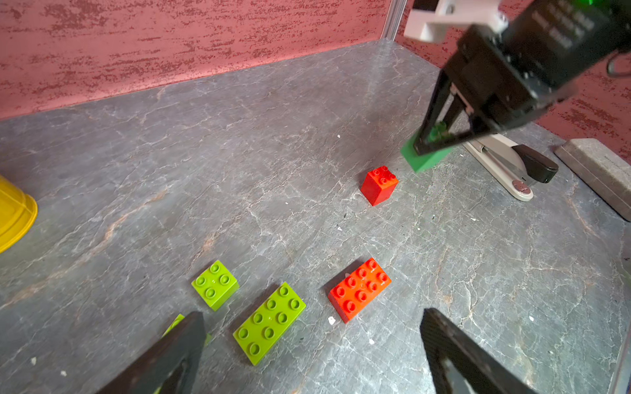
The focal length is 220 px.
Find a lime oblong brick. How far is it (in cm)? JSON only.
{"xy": [259, 333], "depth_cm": 20.2}
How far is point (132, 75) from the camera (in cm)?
42.2
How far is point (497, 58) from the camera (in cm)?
14.4
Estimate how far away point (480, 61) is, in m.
0.152
